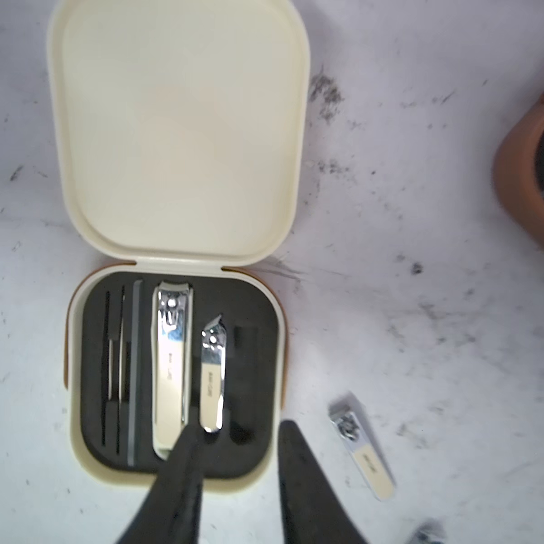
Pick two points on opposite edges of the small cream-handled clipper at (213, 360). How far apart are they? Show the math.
Physical size ≈ 5.5 cm
Endpoints: (212, 432), (214, 319)
Size in the image = sqrt((214 - 212)^2 + (432 - 319)^2) = 113 px
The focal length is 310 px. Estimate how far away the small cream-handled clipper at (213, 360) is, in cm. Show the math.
Depth = focal length * physical size / size in the image = 310 * 5.5 / 113 = 15.1 cm
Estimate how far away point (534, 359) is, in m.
0.167
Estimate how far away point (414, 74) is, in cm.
15.8
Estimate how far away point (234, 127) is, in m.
0.135
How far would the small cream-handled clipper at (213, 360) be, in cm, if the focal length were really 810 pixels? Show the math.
Depth = focal length * physical size / size in the image = 810 * 5.5 / 113 = 39.4 cm
